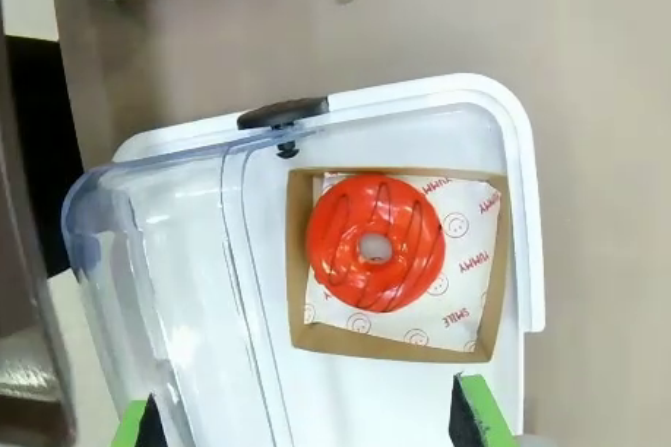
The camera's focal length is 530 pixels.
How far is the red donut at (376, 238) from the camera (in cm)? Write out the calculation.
Physical size ≈ 9.2 cm
Edge pixels: (311, 221), (442, 265)
Size in the image = sqrt((442 - 311)^2 + (265 - 221)^2) = 138 px
Depth = focal length * physical size / size in the image = 530 * 9.2 / 138 = 35.3 cm
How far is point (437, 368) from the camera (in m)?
0.381
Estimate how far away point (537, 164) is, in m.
0.331
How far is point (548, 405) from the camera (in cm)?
37.1
